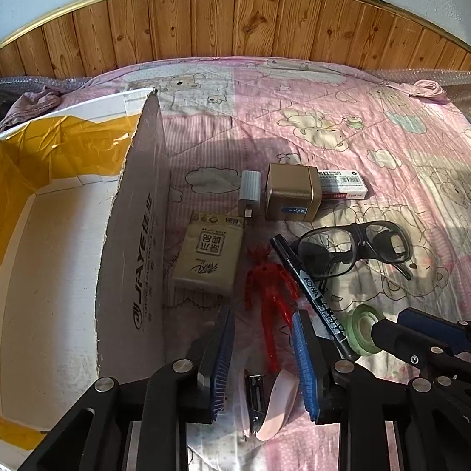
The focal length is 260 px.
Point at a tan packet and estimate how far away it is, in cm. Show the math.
Pixel: (206, 262)
Opposite edges: (181, 247), (238, 257)
Apparent size = sqrt((238 - 181)^2 + (257 - 247)^2) = 58 px
Physical size: about 5.3 cm
Distance from the camera = focal length * physical size / apparent size = 260 * 5.3 / 58 = 23.8 cm
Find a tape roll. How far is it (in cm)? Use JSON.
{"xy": [360, 320], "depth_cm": 22.4}
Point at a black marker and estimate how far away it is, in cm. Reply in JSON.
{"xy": [291, 262], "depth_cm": 23.3}
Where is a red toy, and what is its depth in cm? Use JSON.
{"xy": [265, 276], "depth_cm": 23.8}
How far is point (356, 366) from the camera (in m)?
0.08
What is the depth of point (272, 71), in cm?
48.1
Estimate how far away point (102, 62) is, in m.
0.41
